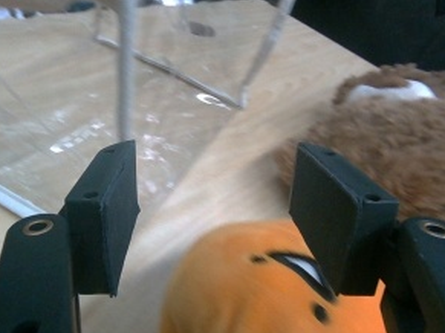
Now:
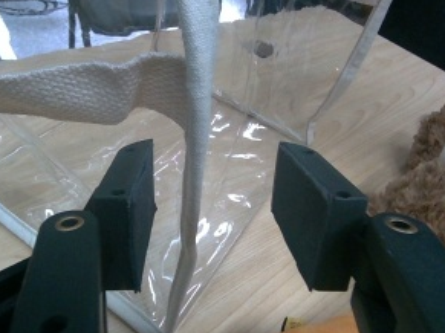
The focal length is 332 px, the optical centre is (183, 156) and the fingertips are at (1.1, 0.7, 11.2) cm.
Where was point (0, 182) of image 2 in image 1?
out of view
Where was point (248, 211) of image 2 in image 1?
[187, 160]
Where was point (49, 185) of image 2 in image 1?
out of view
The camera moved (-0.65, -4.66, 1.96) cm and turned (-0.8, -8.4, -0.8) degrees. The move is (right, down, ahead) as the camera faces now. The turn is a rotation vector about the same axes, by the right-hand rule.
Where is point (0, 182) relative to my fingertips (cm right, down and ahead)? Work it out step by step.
In image 1: out of view, so can't triangulate
Depth ≈ 26.3 cm
Right of the camera = (x - centre x) × depth / focal length = (0 - 183) × 26.3 / 332 = -14.5 cm
Down from the camera = (y - centre y) × depth / focal length = (182 - 156) × 26.3 / 332 = 2.1 cm
From the fingertips = (right, down, depth) - fingertips = (-14.5, 2.1, 26.3) - (1.1, 0.7, 11.2) = (-15.6, 1.4, 15.1) cm
Would closing now pinch that exact spot? no
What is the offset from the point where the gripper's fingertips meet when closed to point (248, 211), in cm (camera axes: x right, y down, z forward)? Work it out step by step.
In image 1: (187, 160)
Lens distortion: small
Without the rotation = (187, 160) rotated by (0.8, 8.4, 0.8) degrees = (236, 156)
Shift in y = 156 - 211 = -55 px
Pixels from centre = 156 - 156 = 0 px
Depth = (focal length × move down - pixels from centre × move ahead) / shift = (332 × (-4.66) - 0 × 1.96) / (-55) = (-1547.12 - 0) / (-55) = -1547.12 / (-55) = 28.1 cm
Right of the camera = (x - centre x) × depth / focal length = (248 - 183) × 28.1 / 332 = 5.5 cm
Down from the camera = (y - centre y) × depth / focal length = (211 - 156) × 28.1 / 332 = 4.7 cm
From the fingertips = (right, down, depth) - fingertips = (5.5, 4.7, 28.1) - (1.1, 0.7, 11.2) = (4.4, 4.0, 16.9) cm
Would closing now pinch that exact spot? no
